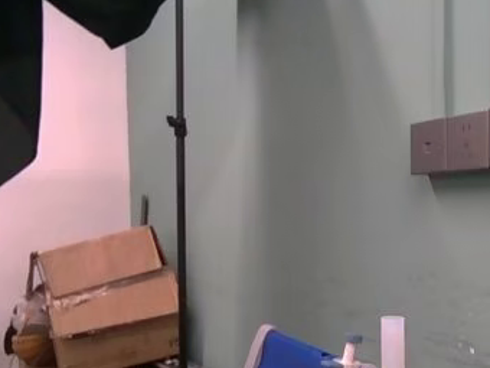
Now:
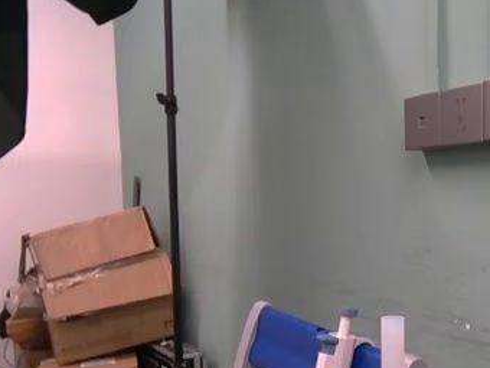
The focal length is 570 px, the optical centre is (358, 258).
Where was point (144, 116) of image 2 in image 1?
[154, 134]
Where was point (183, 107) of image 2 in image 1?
[191, 131]
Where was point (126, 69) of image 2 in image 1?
[136, 90]
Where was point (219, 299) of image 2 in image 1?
[224, 318]
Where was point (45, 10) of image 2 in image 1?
[60, 33]
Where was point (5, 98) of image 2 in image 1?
[18, 119]
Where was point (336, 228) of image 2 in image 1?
[342, 250]
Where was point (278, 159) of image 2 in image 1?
[285, 181]
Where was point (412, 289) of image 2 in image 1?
[417, 312]
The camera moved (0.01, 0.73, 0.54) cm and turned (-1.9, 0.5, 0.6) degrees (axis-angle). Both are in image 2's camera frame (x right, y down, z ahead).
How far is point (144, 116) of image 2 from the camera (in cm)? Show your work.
In image 1: (154, 134)
Lens distortion: small
With the camera's turn undone = (154, 134) rotated by (1.9, -0.5, -0.6) degrees = (145, 116)
Disparity in x = 145 - 144 = 1 px, too small to triangulate
Estimated depth ~ 217.4 cm
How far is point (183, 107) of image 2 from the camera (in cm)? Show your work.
In image 1: (191, 131)
Lens distortion: small
With the camera's turn undone = (191, 131) rotated by (1.9, -0.5, -0.6) degrees = (183, 112)
Disparity in y = 112 - 107 = 5 px, too small to triangulate
Estimated depth ~ 181.6 cm
